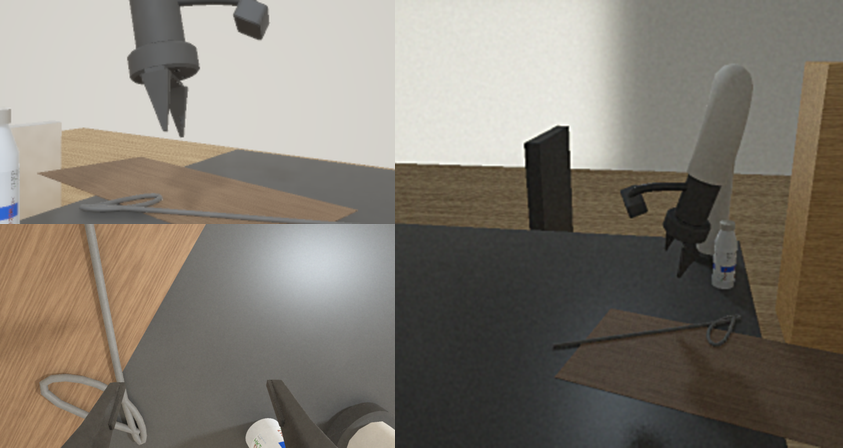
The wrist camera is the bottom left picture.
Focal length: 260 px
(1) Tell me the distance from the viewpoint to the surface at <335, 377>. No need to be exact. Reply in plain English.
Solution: Around 299 millimetres.
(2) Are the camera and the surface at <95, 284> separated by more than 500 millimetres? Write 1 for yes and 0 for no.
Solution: 0
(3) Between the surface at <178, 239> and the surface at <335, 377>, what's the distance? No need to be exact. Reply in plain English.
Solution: They're about 232 millimetres apart.
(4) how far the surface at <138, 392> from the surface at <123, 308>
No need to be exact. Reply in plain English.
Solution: About 82 millimetres, straight-line.
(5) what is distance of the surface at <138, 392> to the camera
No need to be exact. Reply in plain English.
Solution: Approximately 246 millimetres.
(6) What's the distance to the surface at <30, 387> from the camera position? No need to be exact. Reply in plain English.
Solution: Roughly 219 millimetres.
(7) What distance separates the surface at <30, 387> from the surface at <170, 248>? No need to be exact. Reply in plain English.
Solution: It's about 164 millimetres.
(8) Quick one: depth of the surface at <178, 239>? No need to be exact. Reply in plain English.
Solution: Estimated at 206 millimetres.
